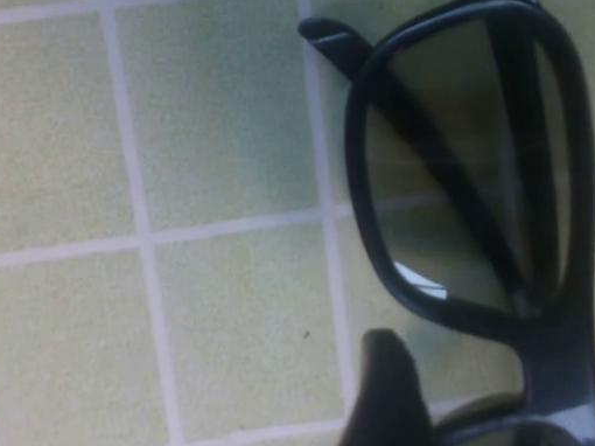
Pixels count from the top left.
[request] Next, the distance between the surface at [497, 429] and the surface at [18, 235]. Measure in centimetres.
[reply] 12 centimetres
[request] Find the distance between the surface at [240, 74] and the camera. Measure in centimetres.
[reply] 15 centimetres
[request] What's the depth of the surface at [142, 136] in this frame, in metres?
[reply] 0.15 metres
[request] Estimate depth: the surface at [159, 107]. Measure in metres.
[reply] 0.15 metres
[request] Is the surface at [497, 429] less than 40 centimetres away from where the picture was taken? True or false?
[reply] true
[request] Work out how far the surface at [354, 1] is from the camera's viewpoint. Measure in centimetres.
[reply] 15 centimetres
